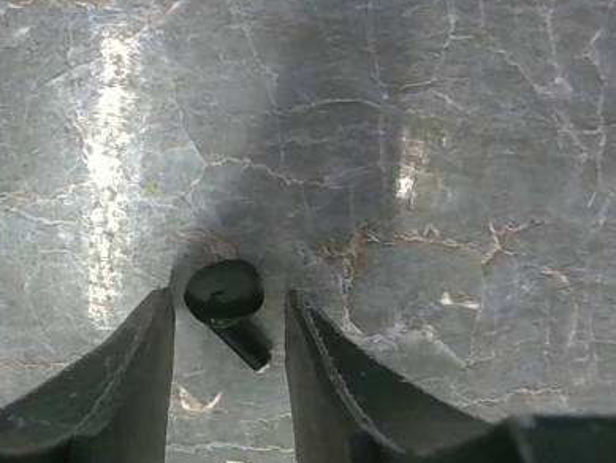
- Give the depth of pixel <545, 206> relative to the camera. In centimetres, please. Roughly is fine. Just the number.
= 14
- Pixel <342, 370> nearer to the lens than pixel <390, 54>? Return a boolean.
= True
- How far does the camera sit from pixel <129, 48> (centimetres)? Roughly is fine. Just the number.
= 13
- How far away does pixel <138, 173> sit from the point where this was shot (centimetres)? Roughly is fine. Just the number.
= 14
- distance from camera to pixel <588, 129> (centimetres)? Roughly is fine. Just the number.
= 14
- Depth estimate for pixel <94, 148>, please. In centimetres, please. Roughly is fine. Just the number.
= 14
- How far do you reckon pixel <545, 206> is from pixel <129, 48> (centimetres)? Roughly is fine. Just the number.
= 10
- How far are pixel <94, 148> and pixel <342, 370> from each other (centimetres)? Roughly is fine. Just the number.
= 8
